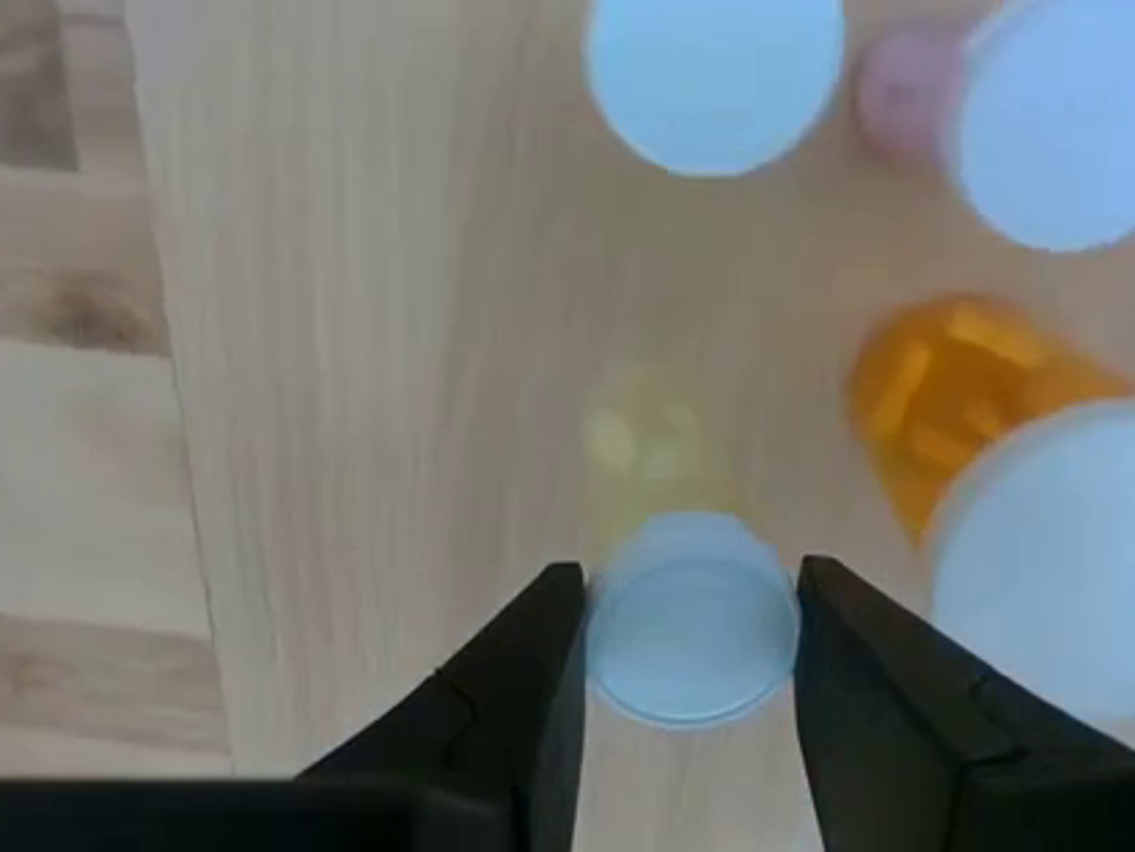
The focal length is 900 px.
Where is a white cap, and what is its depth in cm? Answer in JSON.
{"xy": [693, 633], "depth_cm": 10.0}
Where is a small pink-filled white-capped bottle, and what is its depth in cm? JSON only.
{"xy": [1053, 100], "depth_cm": 9.1}
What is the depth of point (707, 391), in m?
0.175
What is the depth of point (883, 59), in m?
0.148
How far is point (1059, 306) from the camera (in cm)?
16.3
